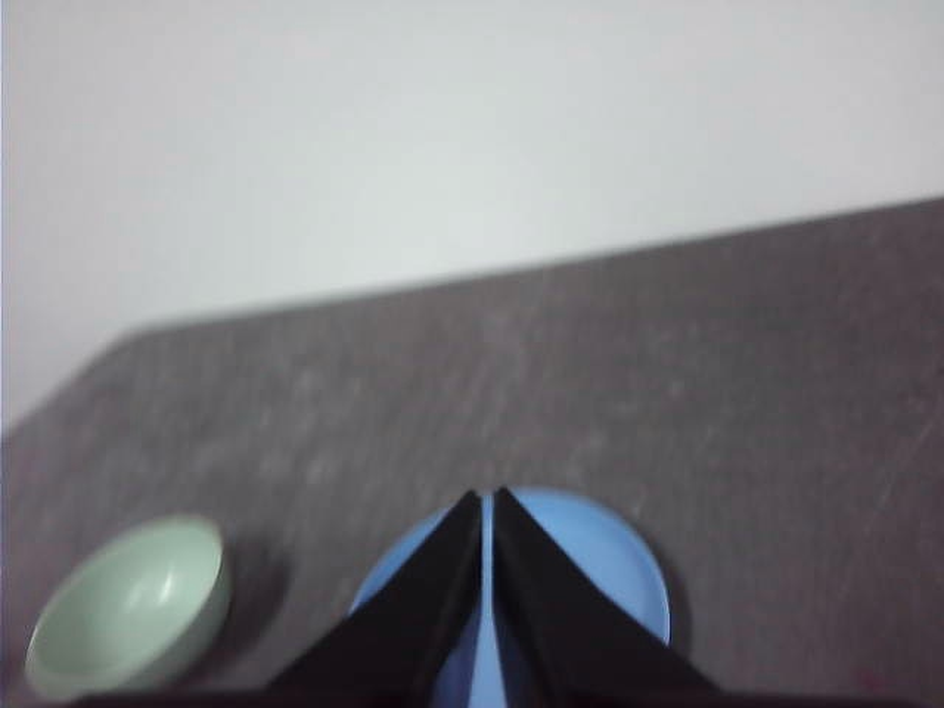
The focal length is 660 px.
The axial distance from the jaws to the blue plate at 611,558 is 0.24 metres.
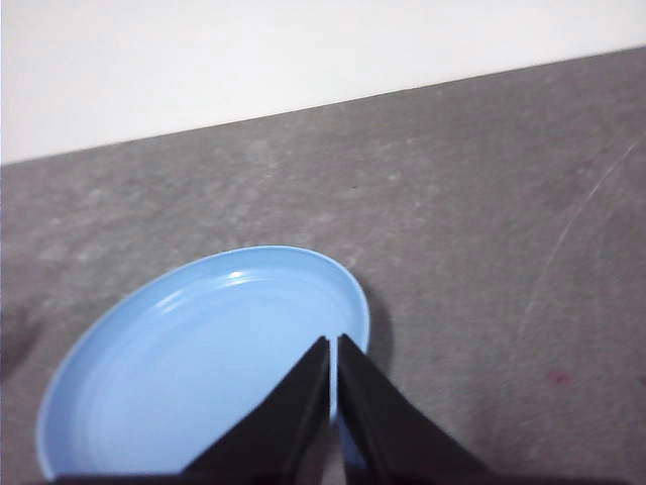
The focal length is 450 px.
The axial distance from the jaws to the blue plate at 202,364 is 0.14 metres.
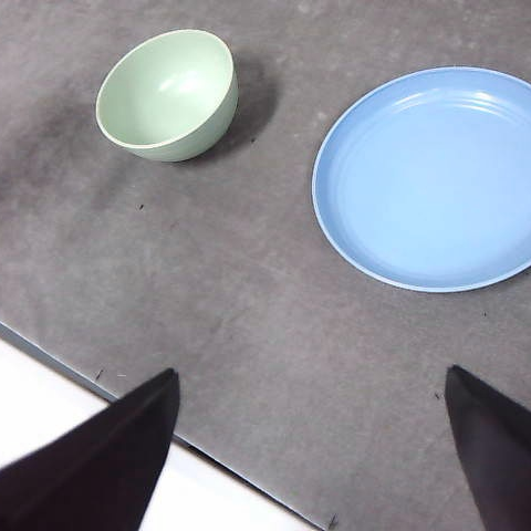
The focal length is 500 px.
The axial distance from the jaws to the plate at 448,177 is 0.29 metres.
